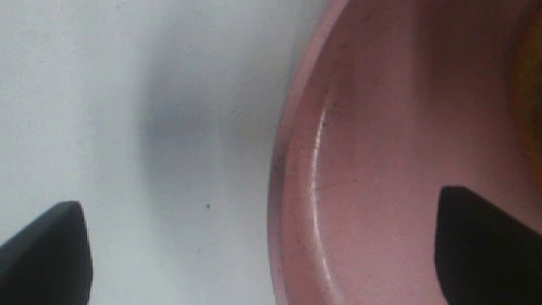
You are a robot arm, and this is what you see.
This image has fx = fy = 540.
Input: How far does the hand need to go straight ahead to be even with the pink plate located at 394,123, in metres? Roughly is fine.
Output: 0.04 metres.
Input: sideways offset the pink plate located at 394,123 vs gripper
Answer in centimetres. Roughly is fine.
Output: Right by 4 centimetres.
